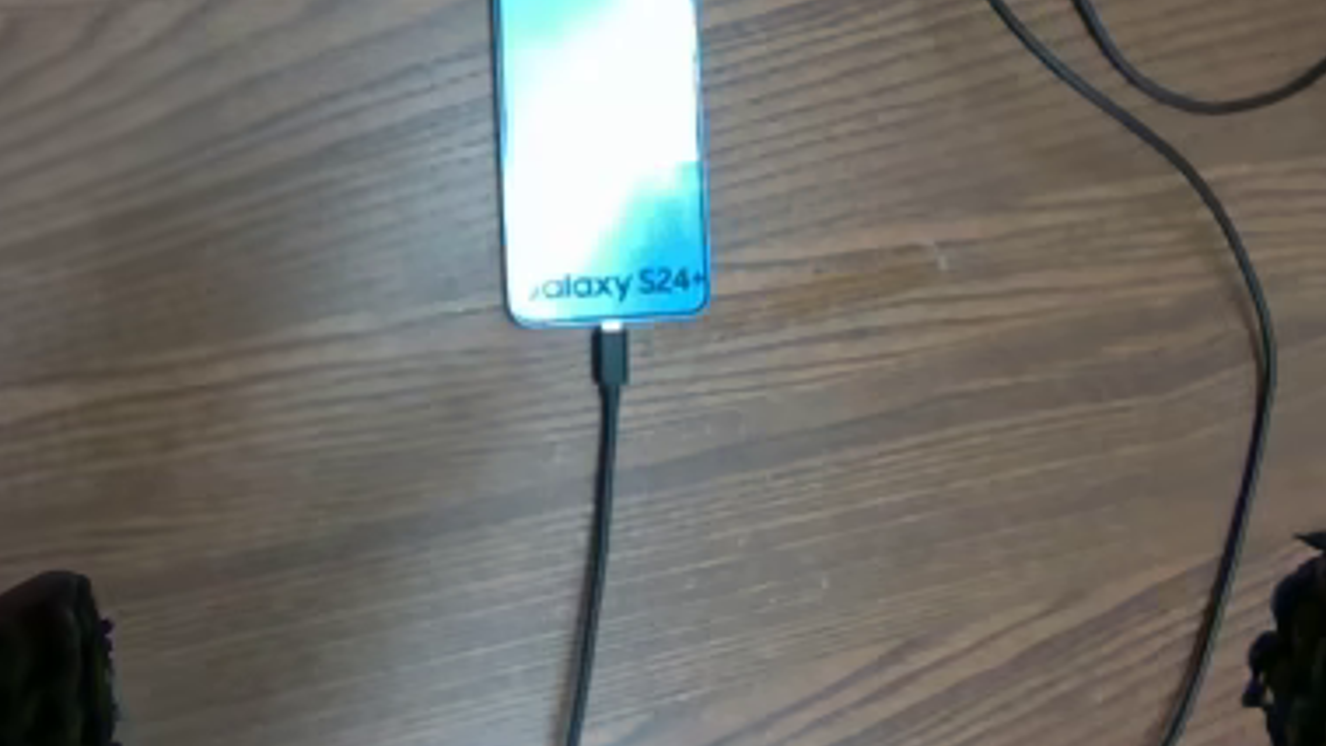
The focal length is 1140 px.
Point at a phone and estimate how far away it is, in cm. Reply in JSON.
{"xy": [596, 26], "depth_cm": 42.1}
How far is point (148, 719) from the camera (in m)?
0.379
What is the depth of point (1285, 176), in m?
0.507
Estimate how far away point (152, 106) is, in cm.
38.9
